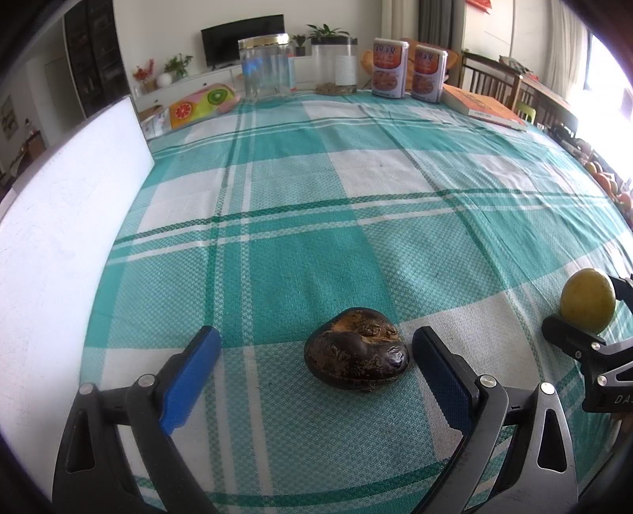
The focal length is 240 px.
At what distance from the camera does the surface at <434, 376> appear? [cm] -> From the lens, the surface at <434, 376> is about 8.3 cm away.
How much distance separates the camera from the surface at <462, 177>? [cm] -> The surface at <462, 177> appears at a camera distance of 19.7 cm.
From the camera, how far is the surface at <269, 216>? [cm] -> In this image, the depth of the surface at <269, 216> is roughly 16.8 cm.
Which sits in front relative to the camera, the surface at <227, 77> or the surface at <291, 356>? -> Between the surface at <227, 77> and the surface at <291, 356>, the one that comes first in depth is the surface at <291, 356>.
